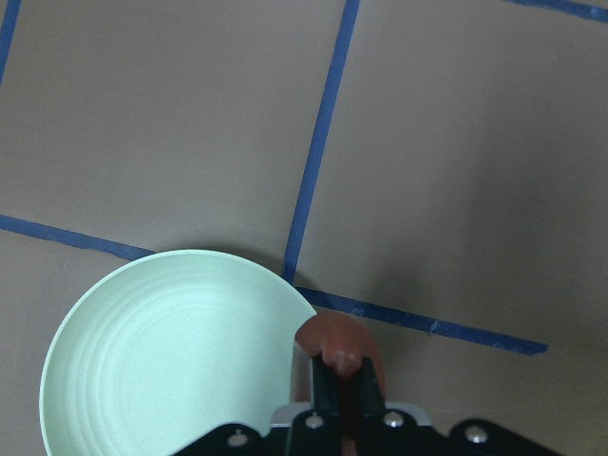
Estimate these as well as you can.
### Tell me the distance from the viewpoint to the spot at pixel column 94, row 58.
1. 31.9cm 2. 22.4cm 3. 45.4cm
1. 31.9cm

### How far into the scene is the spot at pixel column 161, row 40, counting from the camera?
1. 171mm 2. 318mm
2. 318mm

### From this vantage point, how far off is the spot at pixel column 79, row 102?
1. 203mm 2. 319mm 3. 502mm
2. 319mm

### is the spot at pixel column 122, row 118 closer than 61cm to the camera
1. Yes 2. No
1. Yes

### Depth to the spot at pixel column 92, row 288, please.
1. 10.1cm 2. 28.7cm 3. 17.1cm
2. 28.7cm

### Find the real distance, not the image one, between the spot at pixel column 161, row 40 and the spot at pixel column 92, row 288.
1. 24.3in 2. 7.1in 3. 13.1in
2. 7.1in

